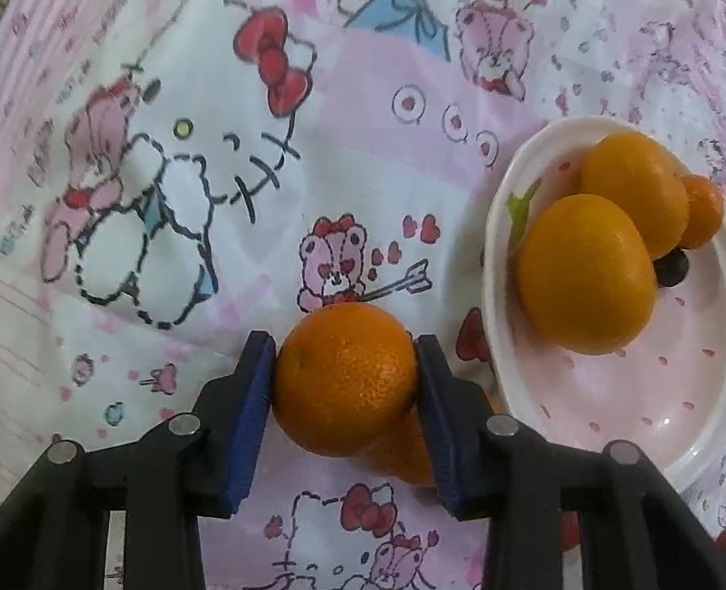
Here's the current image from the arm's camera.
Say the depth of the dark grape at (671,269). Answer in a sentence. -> The camera sees the dark grape at (671,269) at a depth of 0.192 meters.
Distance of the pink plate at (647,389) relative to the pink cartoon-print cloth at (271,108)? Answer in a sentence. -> Taking depth into account, the pink cartoon-print cloth at (271,108) and the pink plate at (647,389) are 0.229 meters apart.
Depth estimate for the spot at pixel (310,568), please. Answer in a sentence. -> Seen from the camera, the spot at pixel (310,568) lies at a depth of 0.137 meters.
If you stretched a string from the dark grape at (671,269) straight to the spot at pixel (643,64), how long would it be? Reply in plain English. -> Straight-line distance, the dark grape at (671,269) to the spot at pixel (643,64): 0.137 meters.
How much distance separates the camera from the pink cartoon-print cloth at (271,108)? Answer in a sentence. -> The pink cartoon-print cloth at (271,108) sits 0.145 meters from the camera.
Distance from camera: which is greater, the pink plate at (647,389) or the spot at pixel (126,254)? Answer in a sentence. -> Ranking the pink plate at (647,389) and the spot at pixel (126,254) by depth, the farther comes out as the pink plate at (647,389).
